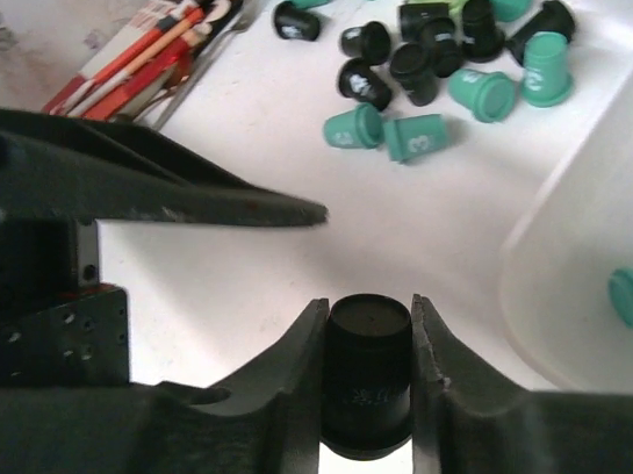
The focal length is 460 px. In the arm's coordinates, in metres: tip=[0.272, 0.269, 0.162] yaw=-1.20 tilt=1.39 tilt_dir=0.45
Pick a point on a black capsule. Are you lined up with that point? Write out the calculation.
Black capsule: pixel (367, 375)
Spot straight below the gripper: (453, 398)
Error right in the image ~ 0.018 m (as if seen from straight overhead; perspective puts the point's pixel left of the landing spot)
Error up in the image ~ -0.030 m (as if seen from straight overhead; perspective puts the point's pixel above the landing spot)
Image right, in the arm's axes = (cos(yaw), sin(yaw)) = (cos(-1.20), sin(-1.20)) = (0.362, -0.932)
Image up, in the arm's axes = (-sin(yaw), cos(yaw)) = (0.932, 0.362)
Move = error right * image right + error up * image up = 0.018 * (0.362, -0.932) + (-0.030) * (0.932, 0.362) = (-0.021, -0.028) m
New position = tip + move = (0.272, 0.269) + (-0.021, -0.028) = (0.251, 0.241) m
Distance to move = sqrt((-0.021)**2 + (-0.028)**2) = 0.035 m
Lined up (within 0.02 m)? 0.035 >= 0.02, so no
